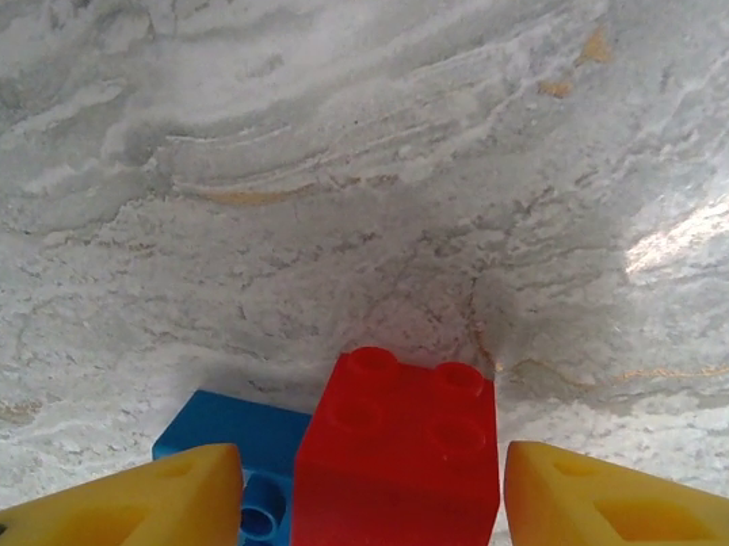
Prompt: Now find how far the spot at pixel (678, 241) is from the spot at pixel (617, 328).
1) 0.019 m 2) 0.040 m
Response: 1

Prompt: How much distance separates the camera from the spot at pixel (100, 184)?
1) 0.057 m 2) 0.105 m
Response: 2

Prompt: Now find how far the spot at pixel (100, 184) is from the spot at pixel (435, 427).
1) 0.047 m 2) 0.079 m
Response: 2

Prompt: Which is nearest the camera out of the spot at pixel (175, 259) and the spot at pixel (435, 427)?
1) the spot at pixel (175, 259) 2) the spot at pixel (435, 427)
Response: 2

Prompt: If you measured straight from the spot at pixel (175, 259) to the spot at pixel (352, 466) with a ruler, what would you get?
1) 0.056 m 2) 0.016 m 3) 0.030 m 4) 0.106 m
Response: 1

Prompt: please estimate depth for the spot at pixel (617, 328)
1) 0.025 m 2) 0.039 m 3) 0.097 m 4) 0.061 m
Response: 3

